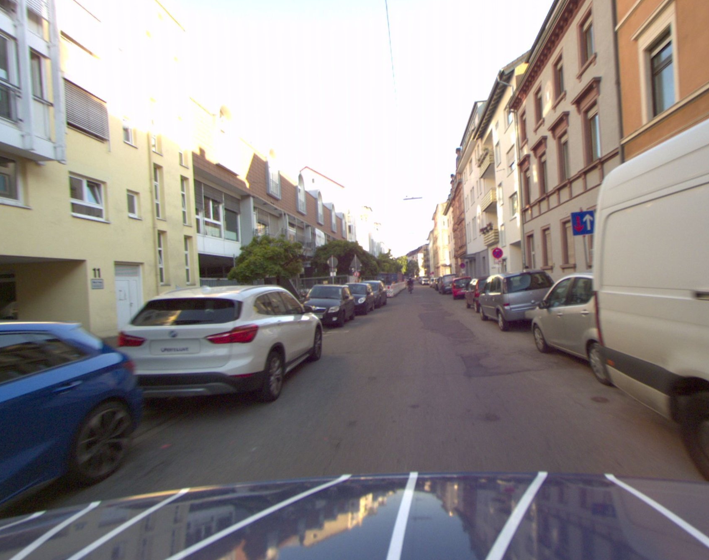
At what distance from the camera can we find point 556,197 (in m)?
14.9

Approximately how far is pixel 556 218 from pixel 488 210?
14114 millimetres

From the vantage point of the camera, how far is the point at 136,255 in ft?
52.9

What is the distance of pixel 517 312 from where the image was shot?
9.48 metres

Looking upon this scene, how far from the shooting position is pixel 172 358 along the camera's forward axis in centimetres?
476

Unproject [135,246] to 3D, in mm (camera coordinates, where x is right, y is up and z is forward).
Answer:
(-8135, 1262, 16165)

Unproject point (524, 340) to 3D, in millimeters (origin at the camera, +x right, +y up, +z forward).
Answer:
(4368, -1543, 9109)

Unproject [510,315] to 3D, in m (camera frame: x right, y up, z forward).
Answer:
(4.18, -0.94, 9.54)

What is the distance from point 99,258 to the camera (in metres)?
14.4

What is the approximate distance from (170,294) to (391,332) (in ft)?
35.6

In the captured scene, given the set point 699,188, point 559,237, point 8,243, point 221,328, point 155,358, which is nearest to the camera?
point 699,188

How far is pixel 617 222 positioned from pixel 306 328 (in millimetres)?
5567

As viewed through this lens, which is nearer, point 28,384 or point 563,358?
point 28,384

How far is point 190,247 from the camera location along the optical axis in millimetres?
19886

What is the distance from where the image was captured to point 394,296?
3380 centimetres

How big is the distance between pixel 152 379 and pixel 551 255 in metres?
16.0

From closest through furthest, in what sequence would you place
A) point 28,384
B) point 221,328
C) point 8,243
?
1. point 28,384
2. point 221,328
3. point 8,243

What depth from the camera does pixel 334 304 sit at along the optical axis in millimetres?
13683

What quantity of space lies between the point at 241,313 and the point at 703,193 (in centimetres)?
493

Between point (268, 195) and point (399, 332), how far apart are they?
21197 mm

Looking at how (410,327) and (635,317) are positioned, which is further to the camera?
(410,327)

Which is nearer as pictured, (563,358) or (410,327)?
(563,358)

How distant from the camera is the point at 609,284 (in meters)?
3.22
